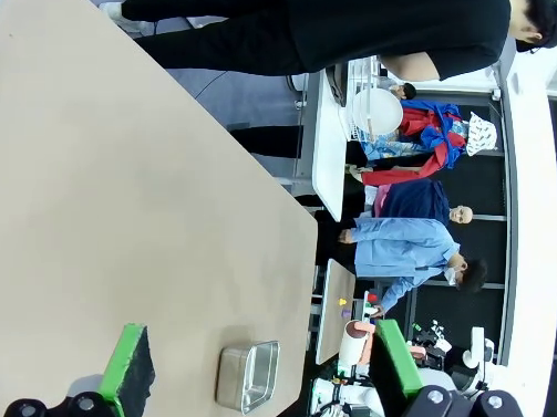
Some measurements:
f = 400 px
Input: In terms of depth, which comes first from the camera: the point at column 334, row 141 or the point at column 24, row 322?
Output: The point at column 24, row 322.
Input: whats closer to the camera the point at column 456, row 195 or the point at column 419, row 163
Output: The point at column 419, row 163.
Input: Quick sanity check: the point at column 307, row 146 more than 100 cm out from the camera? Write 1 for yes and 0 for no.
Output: 1
